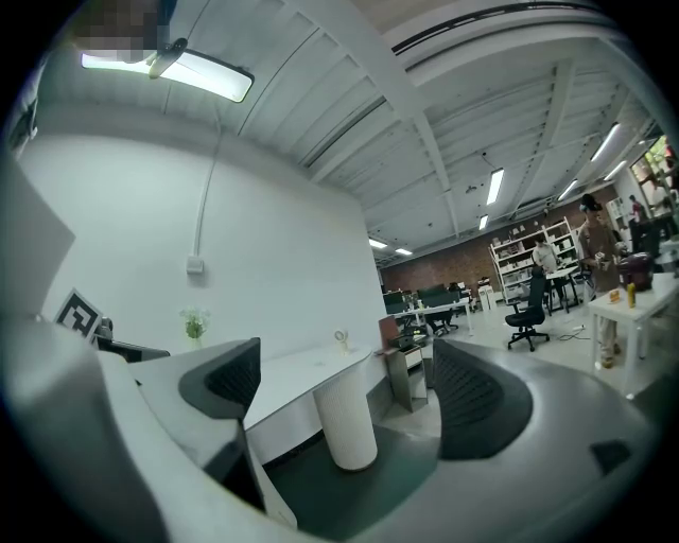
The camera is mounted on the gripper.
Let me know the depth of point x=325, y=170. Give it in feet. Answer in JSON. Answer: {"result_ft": 5.4}
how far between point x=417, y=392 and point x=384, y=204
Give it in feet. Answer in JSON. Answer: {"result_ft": 9.9}
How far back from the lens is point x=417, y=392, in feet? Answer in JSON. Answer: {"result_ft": 4.7}
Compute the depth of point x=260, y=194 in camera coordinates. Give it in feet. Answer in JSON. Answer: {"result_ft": 3.9}
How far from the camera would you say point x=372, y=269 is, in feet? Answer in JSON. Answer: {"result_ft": 7.3}
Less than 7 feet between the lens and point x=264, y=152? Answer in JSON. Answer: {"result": true}
